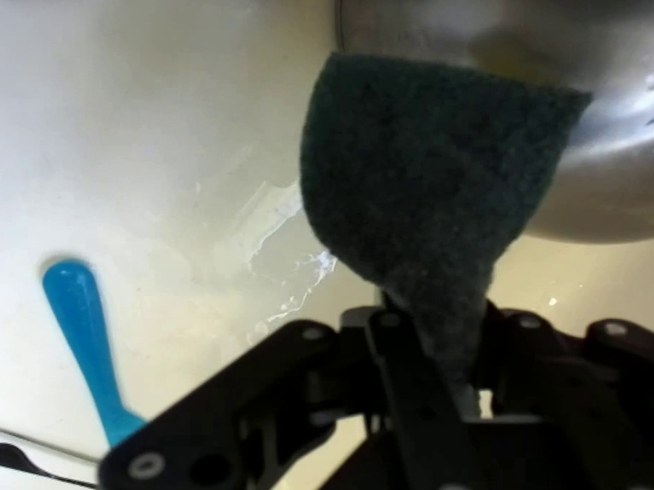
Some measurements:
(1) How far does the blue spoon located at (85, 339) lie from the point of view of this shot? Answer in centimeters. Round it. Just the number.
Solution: 26
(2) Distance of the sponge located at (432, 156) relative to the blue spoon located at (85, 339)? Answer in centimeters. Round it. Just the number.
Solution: 20
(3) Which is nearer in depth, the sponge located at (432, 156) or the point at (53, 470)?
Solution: sponge located at (432, 156)
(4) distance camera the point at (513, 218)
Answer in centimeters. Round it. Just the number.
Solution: 13
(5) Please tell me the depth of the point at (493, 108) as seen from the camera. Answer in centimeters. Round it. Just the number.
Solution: 13
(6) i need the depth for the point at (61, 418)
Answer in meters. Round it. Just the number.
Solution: 0.28
